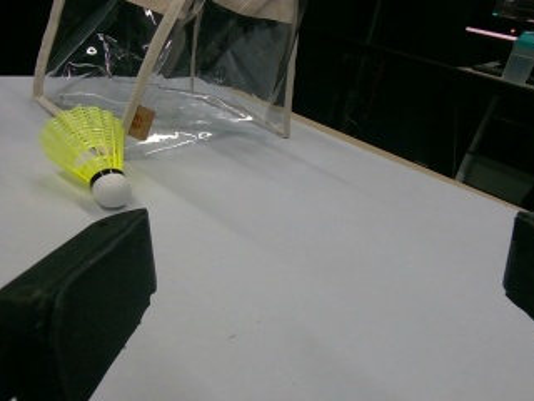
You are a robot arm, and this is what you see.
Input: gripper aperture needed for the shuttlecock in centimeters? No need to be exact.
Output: Just about 8 centimetres.
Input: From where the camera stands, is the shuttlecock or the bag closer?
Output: The shuttlecock is nearer the lens.
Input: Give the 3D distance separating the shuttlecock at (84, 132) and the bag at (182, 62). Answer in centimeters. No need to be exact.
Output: Looks like 16 centimetres.
